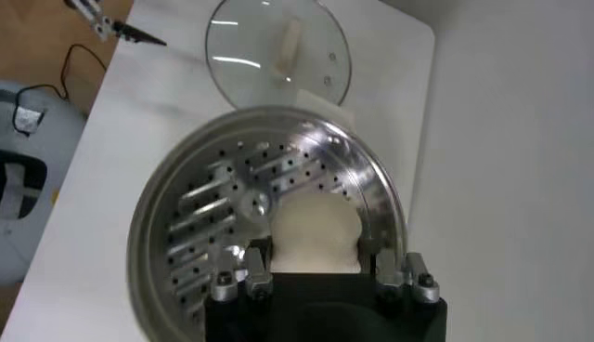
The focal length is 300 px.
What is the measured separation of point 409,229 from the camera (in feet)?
2.003

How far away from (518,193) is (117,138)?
1.976 ft

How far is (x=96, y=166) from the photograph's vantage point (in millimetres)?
463

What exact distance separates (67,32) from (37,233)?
31.02 inches

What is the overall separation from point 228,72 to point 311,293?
47.8 centimetres

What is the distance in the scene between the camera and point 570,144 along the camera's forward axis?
37.5 centimetres

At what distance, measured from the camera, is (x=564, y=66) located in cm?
40.9

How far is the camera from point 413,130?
2.119 feet

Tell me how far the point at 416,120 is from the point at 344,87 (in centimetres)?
17.6

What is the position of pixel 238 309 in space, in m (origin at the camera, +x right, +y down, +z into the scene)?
(-0.028, 0.062, 0.137)

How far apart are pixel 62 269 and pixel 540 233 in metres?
0.650

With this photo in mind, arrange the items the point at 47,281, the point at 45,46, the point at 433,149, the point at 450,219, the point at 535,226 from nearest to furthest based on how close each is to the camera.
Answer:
the point at 535,226 < the point at 47,281 < the point at 450,219 < the point at 433,149 < the point at 45,46

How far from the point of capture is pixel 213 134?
0.326 metres

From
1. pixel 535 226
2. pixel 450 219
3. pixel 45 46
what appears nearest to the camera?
pixel 535 226

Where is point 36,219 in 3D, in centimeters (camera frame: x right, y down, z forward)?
(-73.0, 13.1, 83.3)

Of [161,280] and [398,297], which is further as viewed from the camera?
[161,280]

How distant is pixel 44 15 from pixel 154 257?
1.334 metres

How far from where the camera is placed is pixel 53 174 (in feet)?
2.814

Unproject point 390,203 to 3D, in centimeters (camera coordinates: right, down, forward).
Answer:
(10.6, 3.6, 35.9)

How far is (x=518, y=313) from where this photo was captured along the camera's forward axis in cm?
37.6

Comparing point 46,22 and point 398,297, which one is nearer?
point 398,297

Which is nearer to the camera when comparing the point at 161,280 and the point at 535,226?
the point at 161,280

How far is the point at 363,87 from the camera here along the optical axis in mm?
622
